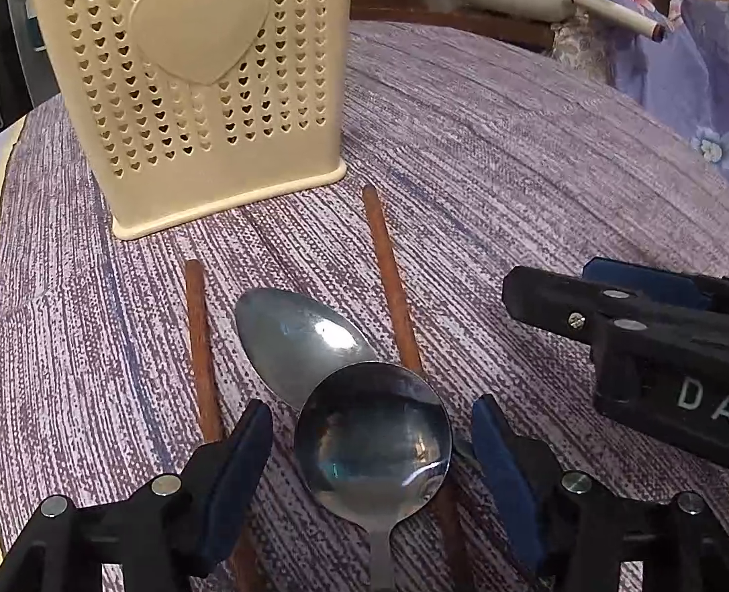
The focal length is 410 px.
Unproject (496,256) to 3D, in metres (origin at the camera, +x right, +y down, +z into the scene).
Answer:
(0.061, -0.018, 0.184)

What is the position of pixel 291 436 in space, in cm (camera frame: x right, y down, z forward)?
(-2.4, 4.5, 12.7)

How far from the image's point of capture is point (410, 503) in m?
0.106

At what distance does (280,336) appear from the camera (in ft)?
0.436

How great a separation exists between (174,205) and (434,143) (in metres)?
0.162

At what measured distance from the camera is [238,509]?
82 mm

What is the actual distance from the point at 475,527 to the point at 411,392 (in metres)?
0.048

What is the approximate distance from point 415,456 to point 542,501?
46 mm

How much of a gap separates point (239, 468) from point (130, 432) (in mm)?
64

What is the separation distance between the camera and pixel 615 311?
8.5 centimetres

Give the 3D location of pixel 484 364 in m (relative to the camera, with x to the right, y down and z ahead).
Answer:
(0.044, 0.025, 0.146)

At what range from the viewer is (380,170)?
22.6 centimetres

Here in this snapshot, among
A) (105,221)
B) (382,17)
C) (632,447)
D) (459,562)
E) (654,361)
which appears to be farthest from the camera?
(382,17)

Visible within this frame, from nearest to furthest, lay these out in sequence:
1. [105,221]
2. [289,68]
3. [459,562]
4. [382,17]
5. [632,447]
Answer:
[459,562] < [632,447] < [289,68] < [105,221] < [382,17]

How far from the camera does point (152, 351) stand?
145 mm

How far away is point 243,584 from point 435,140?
0.257 meters

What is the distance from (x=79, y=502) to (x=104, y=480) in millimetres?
14

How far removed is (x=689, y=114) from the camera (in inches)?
24.63

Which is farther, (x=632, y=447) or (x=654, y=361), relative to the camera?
(x=632, y=447)

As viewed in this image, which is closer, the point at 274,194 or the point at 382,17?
the point at 274,194

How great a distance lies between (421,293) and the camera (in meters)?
0.168

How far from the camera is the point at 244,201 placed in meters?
0.202

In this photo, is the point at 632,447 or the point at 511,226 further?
the point at 511,226
